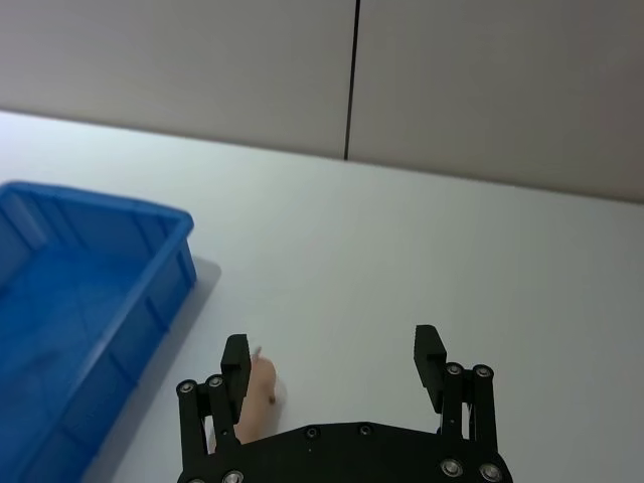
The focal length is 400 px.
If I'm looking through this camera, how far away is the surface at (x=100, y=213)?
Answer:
Around 33.3 centimeters
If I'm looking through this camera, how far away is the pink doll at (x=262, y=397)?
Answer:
Around 25.2 centimeters
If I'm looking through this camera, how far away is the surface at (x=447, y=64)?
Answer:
Around 40.0 centimeters
